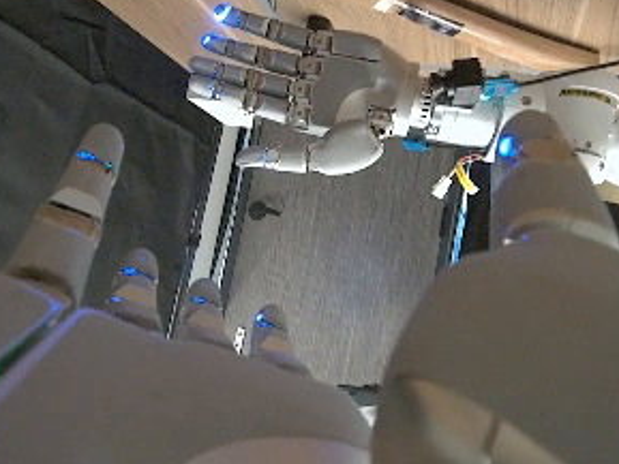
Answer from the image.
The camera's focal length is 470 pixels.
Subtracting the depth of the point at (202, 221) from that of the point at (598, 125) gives -77.5 centimeters.
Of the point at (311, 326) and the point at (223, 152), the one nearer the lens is the point at (223, 152).
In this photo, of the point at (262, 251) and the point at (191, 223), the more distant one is the point at (262, 251).
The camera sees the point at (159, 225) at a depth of 101.2 centimeters.
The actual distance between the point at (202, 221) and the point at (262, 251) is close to 96.3 centimeters.
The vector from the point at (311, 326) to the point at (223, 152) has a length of 102.8 centimeters.
